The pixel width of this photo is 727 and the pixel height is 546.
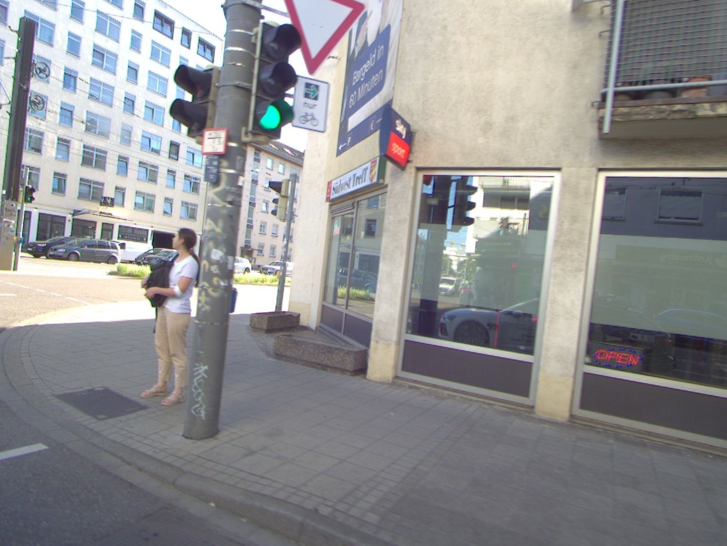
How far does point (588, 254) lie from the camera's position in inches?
211

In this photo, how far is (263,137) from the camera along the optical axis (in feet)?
12.4

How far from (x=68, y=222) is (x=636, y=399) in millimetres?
46438

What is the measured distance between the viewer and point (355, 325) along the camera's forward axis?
8510 mm

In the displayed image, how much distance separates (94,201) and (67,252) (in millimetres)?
15992

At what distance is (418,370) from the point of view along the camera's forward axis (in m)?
6.14

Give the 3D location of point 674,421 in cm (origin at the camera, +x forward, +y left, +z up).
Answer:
(498, -300, -138)

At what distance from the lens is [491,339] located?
20.1ft

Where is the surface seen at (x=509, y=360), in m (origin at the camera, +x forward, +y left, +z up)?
(5.66, -1.62, -0.94)

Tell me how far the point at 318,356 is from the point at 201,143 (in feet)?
11.2

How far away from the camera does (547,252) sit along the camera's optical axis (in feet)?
18.0

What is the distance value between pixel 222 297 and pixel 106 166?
153 ft

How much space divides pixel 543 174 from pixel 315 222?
640 cm

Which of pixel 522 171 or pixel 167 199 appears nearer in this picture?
pixel 522 171

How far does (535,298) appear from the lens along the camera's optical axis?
5.66 metres

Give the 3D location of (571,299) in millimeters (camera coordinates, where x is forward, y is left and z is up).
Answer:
(5395, -2192, -267)

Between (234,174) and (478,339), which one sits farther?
(478,339)

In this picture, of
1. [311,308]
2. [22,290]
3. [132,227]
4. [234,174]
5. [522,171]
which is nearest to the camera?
[234,174]

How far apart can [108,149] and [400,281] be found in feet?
150

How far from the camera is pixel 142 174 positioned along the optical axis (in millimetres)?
47593

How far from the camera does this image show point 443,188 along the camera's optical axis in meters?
7.17

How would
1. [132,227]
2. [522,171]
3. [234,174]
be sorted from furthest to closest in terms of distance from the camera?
[132,227] → [522,171] → [234,174]
